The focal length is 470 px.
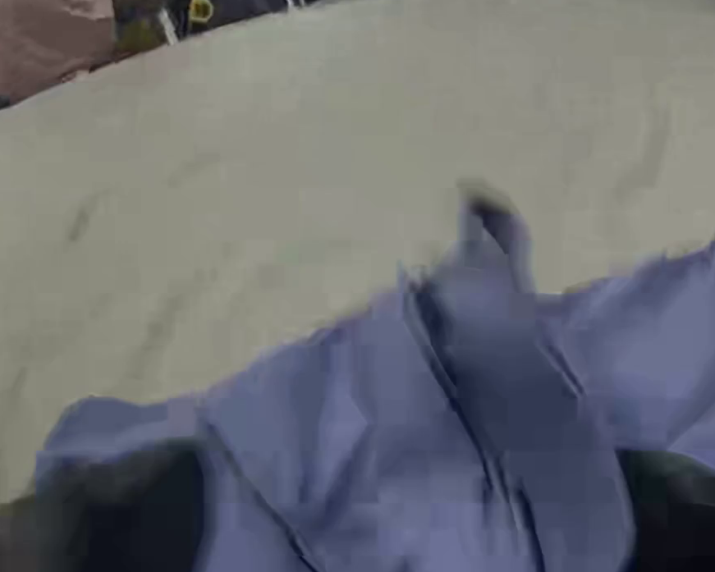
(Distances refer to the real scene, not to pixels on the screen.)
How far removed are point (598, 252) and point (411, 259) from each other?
0.093 m

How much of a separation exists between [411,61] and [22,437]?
453 millimetres

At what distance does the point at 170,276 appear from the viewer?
248mm

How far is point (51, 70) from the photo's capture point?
98.6cm

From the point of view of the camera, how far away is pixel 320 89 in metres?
0.417

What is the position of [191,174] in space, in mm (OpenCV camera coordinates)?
(-125, -81, 331)

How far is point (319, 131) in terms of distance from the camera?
347 millimetres

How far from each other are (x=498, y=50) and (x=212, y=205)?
0.345 meters

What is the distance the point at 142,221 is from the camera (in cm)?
29.5

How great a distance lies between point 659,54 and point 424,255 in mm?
409

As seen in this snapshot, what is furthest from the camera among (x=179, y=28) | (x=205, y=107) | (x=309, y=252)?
(x=179, y=28)

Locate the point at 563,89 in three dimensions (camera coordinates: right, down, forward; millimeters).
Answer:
(173, -166, 346)

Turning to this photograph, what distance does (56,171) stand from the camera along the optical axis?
398 millimetres

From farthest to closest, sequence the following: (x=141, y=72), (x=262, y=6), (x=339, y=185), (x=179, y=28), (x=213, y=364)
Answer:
(x=179, y=28), (x=262, y=6), (x=141, y=72), (x=339, y=185), (x=213, y=364)

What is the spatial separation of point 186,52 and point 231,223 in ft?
1.822

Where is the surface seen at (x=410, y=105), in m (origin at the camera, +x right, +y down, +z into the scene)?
(0.041, -0.146, 0.357)

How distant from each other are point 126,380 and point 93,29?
124.4 cm

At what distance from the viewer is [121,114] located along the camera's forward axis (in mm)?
484

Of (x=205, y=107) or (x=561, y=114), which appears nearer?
(x=561, y=114)

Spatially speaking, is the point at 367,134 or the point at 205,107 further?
the point at 205,107

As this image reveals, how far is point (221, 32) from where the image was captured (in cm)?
74.6

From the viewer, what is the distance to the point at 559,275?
0.667ft
